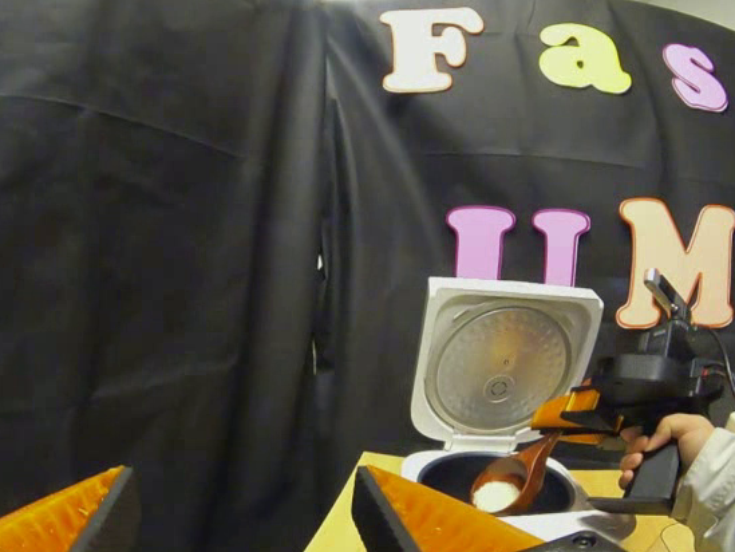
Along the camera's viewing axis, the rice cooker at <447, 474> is 48.7 cm out.
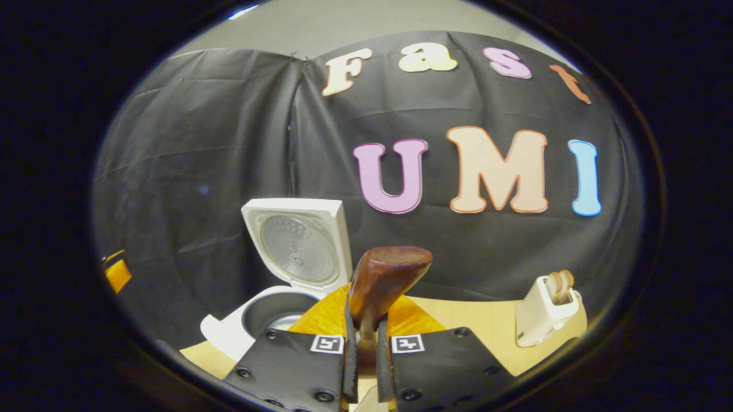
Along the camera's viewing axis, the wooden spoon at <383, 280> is 7.0 cm out.
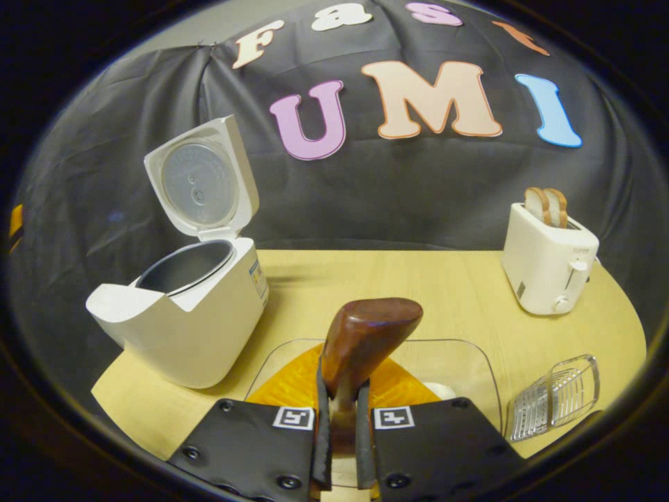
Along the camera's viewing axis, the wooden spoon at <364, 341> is 7.1 cm out.
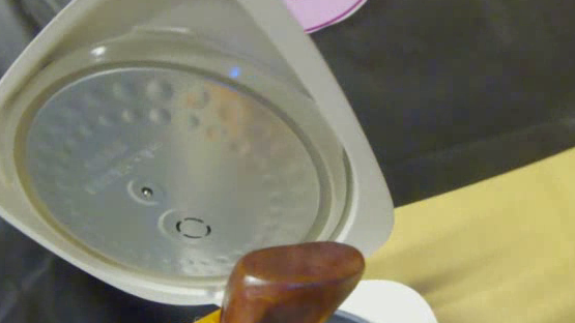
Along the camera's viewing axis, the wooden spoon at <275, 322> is 7.3 cm out.
